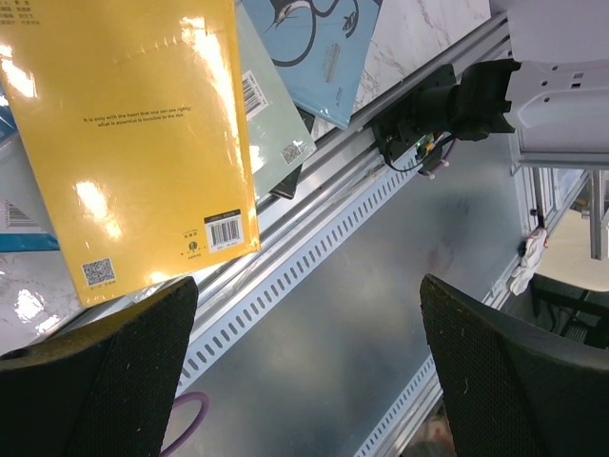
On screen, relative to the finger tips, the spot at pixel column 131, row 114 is higher.
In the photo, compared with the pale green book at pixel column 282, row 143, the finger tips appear lower.
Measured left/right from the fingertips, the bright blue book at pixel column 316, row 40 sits 0.01 metres right.
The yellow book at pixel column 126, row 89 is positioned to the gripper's left.
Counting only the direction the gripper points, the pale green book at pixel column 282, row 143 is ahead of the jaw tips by 0.20 metres.
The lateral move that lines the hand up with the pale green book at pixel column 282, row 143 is 0.02 metres left.
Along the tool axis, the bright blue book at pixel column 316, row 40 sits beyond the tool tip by 0.32 metres.
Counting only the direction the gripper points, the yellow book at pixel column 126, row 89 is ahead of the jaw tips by 0.15 metres.
